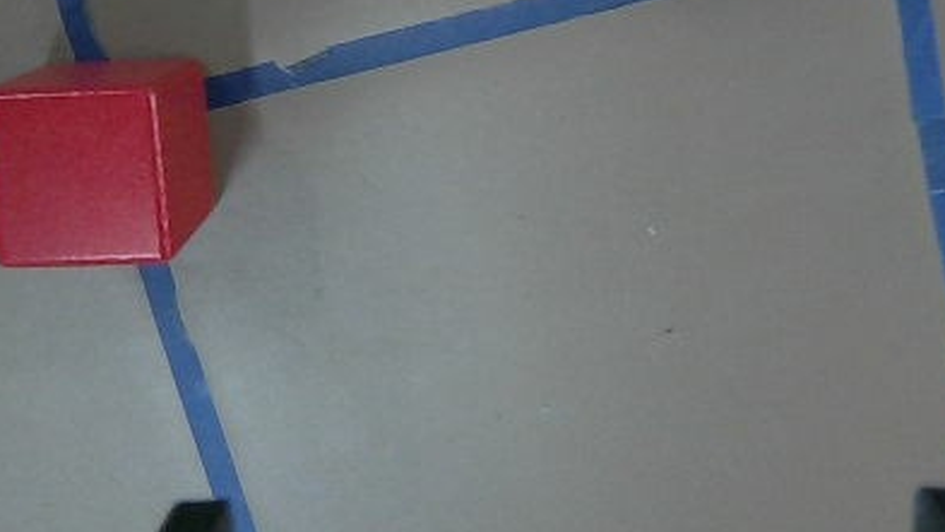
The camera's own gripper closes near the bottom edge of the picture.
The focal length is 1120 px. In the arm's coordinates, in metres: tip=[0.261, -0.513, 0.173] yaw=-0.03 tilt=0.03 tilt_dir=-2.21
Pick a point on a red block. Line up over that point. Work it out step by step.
Red block: at (97, 150)
Spot straight below the gripper: (538, 224)
Offset right in the image: about -0.117 m
Offset up in the image: about 0.034 m
Image right, in the arm's axes = (cos(yaw), sin(yaw)) = (cos(-0.03), sin(-0.03)) = (1.000, -0.030)
Image up, in the arm's axes = (-sin(yaw), cos(yaw)) = (0.030, 1.000)
Move = offset right * image right + offset up * image up = -0.117 * (1.000, -0.030) + 0.034 * (0.030, 1.000) = (-0.116, 0.038) m
Target = tip + move = (0.261, -0.513) + (-0.116, 0.038) = (0.145, -0.475) m
Length of the move = sqrt((-0.116)^2 + 0.038^2) = 0.122 m
Lined up already (within 0.02 m)? 0.122 >= 0.02, so no
